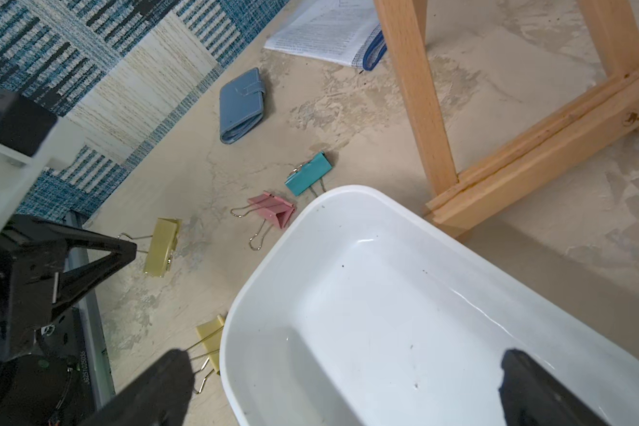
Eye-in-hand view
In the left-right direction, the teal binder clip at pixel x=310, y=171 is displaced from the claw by 1.6 in to the left.
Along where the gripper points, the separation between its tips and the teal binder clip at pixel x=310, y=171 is 10.2 in.
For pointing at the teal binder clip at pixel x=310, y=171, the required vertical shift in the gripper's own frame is down.
